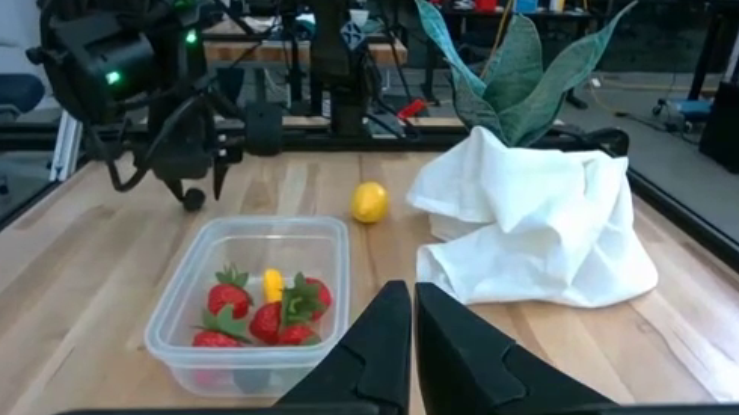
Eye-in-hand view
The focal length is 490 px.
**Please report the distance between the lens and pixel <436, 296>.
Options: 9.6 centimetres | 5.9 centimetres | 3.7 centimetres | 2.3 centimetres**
9.6 centimetres

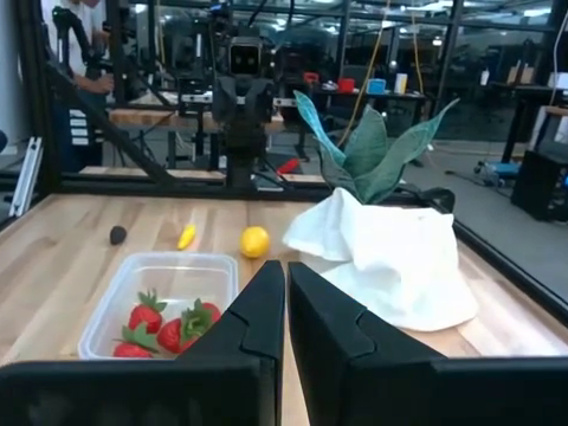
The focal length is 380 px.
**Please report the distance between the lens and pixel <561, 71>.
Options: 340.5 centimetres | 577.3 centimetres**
340.5 centimetres

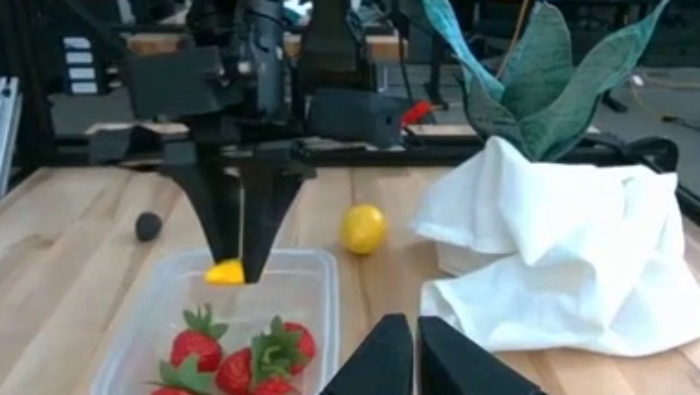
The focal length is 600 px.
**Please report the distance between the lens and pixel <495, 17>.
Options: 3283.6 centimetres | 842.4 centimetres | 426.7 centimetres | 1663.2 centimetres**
426.7 centimetres

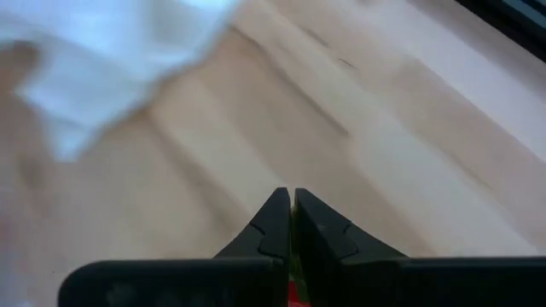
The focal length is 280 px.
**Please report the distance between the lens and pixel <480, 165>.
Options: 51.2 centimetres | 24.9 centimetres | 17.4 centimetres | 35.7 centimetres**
17.4 centimetres

